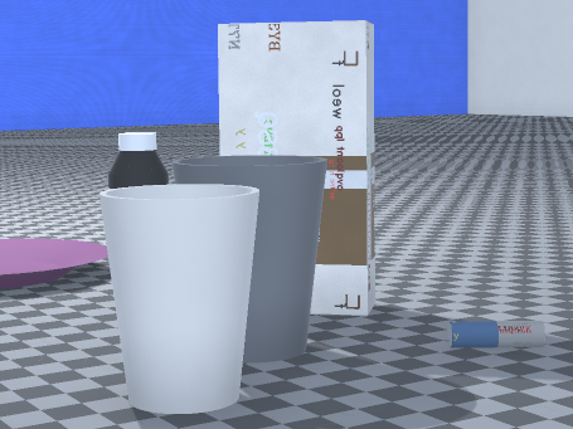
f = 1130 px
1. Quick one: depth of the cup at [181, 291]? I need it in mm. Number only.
489
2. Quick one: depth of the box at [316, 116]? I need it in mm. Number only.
693
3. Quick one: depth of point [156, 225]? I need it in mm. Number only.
483
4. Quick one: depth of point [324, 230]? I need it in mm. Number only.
700
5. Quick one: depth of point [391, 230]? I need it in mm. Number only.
1092
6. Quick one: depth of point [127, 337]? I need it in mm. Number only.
505
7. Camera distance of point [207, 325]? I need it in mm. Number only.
495
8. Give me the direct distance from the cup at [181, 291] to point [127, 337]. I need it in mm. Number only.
37
